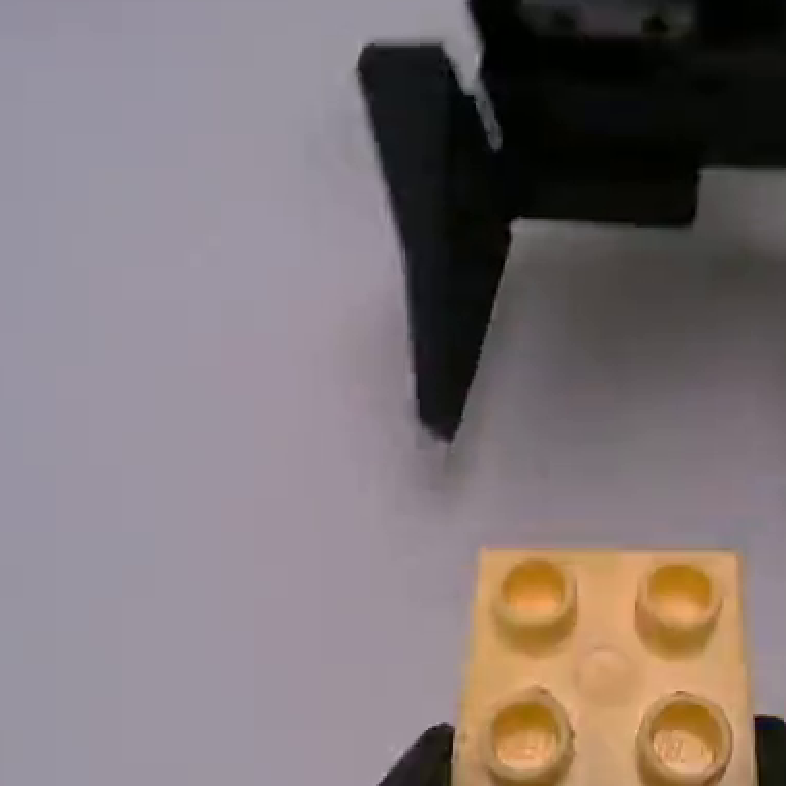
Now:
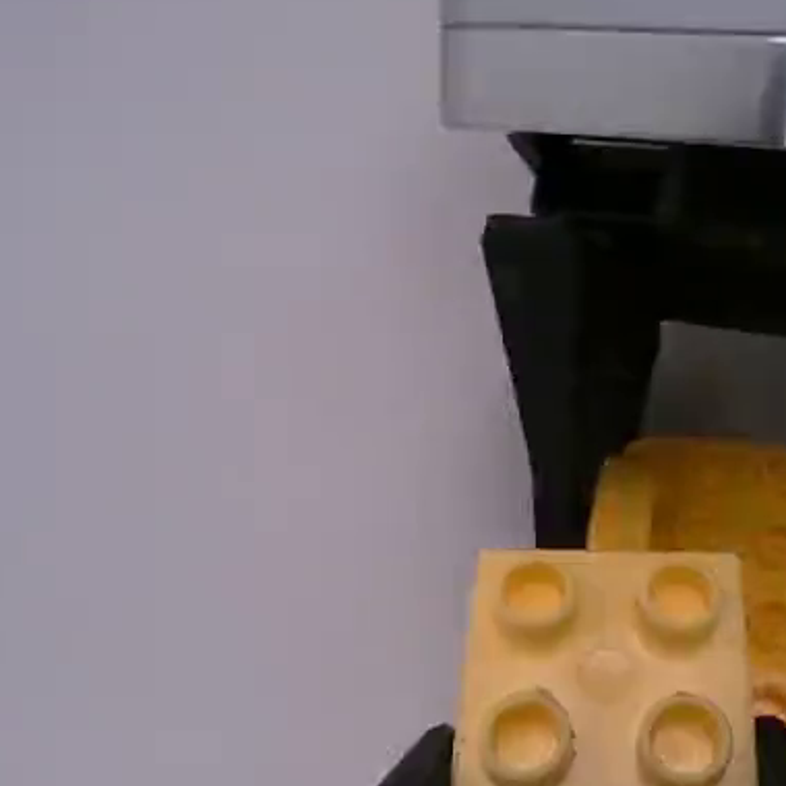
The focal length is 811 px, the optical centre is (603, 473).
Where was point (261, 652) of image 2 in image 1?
[322, 505]
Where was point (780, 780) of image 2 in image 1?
on the gripper
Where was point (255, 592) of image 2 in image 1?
[320, 458]
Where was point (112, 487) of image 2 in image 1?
[202, 366]
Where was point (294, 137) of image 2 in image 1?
hidden
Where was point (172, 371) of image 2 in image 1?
[261, 280]
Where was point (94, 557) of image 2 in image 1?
[182, 419]
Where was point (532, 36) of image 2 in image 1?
out of view
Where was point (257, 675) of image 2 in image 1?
[317, 522]
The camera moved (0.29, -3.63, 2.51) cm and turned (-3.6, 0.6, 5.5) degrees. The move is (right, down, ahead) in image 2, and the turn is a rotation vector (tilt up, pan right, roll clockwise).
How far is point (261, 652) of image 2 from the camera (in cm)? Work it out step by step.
Same point in image 1: (322, 505)
Lens distortion: small
Corrected for the turn = (322, 505) rotated by (3.6, -0.6, -5.5) degrees = (315, 481)
Parallax in y = 481 - 652 = -171 px
Pixels from centre = 481 - 473 = 8 px
Depth = (focal length * move down - pixels from centre * move ahead) / parallax = (811 * (-3.63) - 8 * 2.51) / (-171) = (-2943.93 - 20.08) / (-171) = -2964.01 / (-171) = 17.3 cm
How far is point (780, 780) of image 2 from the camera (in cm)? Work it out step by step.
Same point in image 1: it moves with the camera, so can't triangulate
Depth by eye ≈ 7.6 cm
